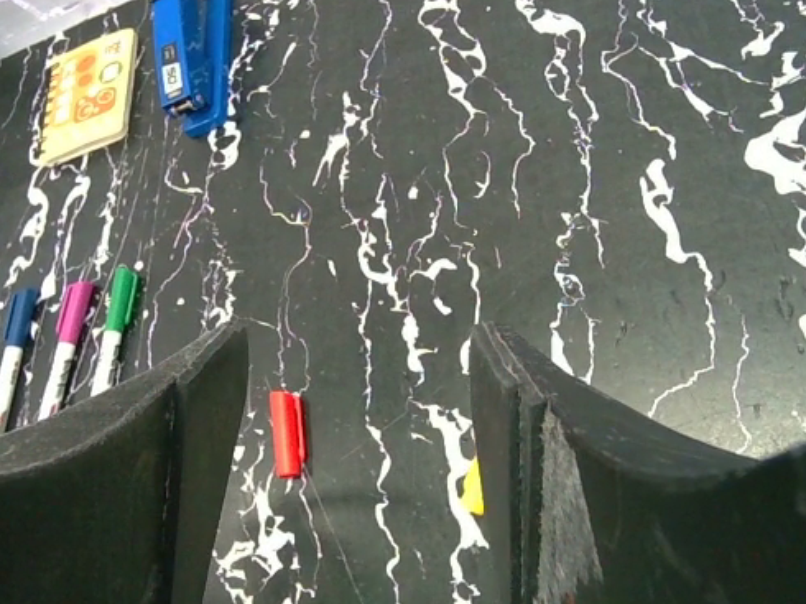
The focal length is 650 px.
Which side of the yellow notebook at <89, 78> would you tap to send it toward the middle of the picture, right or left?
left

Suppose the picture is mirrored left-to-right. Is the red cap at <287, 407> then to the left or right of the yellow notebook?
left

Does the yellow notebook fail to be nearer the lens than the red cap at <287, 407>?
yes

